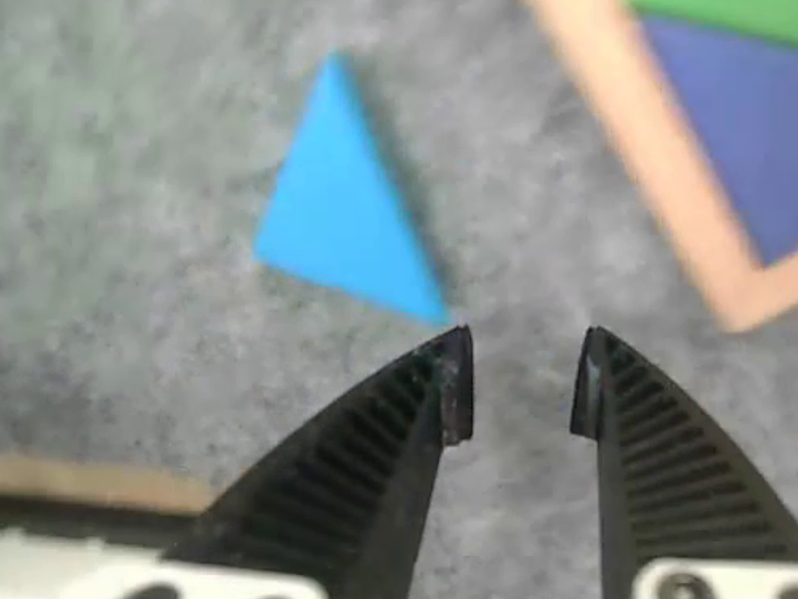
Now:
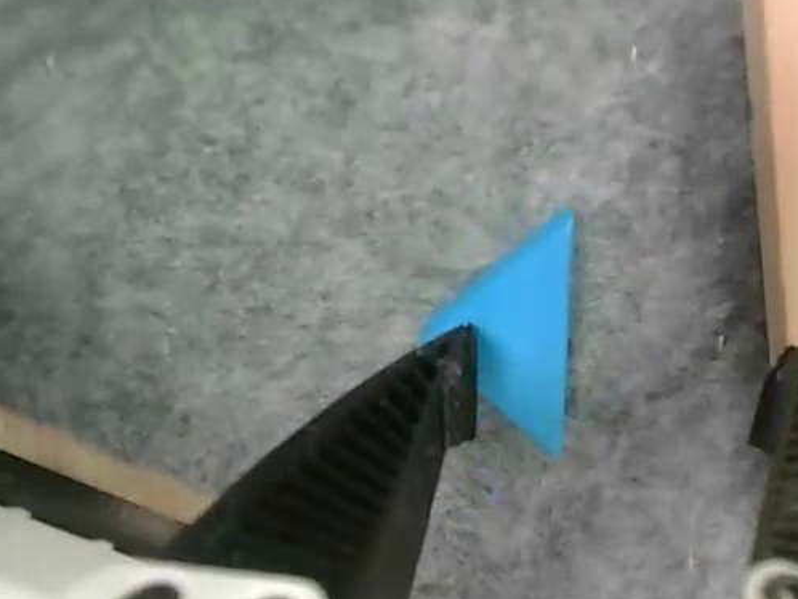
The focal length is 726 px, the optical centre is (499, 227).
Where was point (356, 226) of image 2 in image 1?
[151, 167]
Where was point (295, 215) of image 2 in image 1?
[93, 177]
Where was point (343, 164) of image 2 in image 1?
[107, 111]
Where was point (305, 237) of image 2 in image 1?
[113, 196]
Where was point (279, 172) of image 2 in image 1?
[57, 141]
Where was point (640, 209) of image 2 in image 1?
[408, 43]
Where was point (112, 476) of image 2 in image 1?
[75, 478]
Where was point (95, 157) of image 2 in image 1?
out of view
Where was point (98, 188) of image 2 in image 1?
out of view
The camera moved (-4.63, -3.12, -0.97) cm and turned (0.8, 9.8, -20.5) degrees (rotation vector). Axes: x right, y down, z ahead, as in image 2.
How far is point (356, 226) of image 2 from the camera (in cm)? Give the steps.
Match in image 1: (151, 167)
Lens distortion: small
Without the rotation = (151, 167) rotated by (-0.8, -9.8, 20.5) degrees = (35, 18)
Disparity in x = 35 − 356 = -321 px
Pixels from centre = 35 − 499 = -464 px
Depth = (focal length × move right − pixels from centre × move ahead) ÷ disparity = (726 × (-4.63) − (-464) × (-0.97)) ÷ (-321) = (-3361.38 − 450.08) ÷ (-321) = -3811.46 ÷ (-321) = 11.9 cm
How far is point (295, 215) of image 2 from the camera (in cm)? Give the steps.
Match in image 1: (93, 177)
Lens distortion: small
Without the rotation = (93, 177) rotated by (-0.8, -9.8, 20.5) degrees = (-36, 3)
Disparity in x = -36 − 295 = -331 px
Pixels from centre = -36 − 499 = -535 px
Depth = (focal length × move right − pixels from centre × move ahead) ÷ disparity = (726 × (-4.63) − (-535) × (-0.97)) ÷ (-331) = (-3361.38 − 518.95) ÷ (-331) = -3880.33 ÷ (-331) = 11.7 cm
